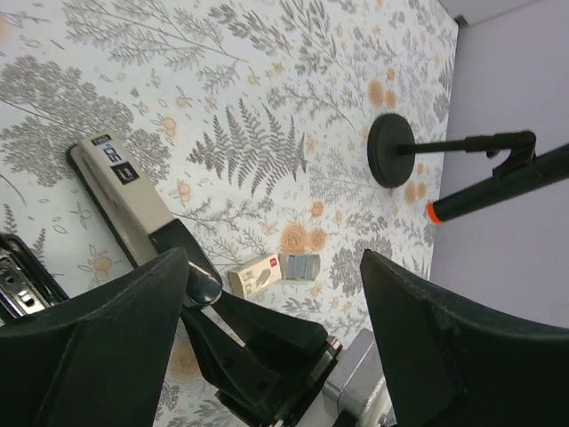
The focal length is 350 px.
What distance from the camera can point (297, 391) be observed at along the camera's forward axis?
20.7 centimetres

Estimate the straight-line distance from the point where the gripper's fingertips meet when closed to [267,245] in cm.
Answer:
24.3

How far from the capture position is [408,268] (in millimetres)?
602

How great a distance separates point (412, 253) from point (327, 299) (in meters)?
0.227

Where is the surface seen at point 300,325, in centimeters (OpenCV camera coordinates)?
(1.5, 7.3, 23.6)

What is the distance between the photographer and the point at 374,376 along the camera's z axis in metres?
0.177

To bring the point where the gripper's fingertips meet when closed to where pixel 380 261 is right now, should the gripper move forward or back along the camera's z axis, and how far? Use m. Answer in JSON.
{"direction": "back", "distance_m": 0.020}

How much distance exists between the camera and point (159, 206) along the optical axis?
0.801 feet

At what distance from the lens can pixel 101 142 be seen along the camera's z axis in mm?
252

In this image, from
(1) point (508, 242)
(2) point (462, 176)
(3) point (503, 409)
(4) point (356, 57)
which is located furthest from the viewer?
(2) point (462, 176)

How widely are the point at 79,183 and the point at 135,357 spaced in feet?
0.690

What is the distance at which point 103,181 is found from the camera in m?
0.247

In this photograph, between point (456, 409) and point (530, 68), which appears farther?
point (530, 68)

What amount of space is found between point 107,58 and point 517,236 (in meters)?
0.670

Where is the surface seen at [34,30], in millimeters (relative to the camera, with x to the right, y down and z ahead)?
(-171, -130, 242)

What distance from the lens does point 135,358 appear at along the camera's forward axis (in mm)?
99

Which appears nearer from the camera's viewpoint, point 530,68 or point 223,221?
point 223,221

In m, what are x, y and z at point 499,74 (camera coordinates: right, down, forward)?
(0.429, -0.275, 0.666)

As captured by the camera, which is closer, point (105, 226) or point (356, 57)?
point (105, 226)

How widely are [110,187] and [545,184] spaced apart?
43.9 cm

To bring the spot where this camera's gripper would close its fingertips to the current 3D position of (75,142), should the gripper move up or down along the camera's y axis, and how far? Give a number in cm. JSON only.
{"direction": "up", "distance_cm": 7.4}

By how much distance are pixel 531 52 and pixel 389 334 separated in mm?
754

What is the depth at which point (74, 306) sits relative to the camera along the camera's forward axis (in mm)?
85

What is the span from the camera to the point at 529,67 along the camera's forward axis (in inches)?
24.83

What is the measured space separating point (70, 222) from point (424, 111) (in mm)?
578

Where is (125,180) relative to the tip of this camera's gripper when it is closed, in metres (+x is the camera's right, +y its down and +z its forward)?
(-0.104, -0.043, 0.093)

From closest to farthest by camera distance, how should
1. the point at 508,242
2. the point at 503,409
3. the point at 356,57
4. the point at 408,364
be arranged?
1. the point at 503,409
2. the point at 408,364
3. the point at 356,57
4. the point at 508,242
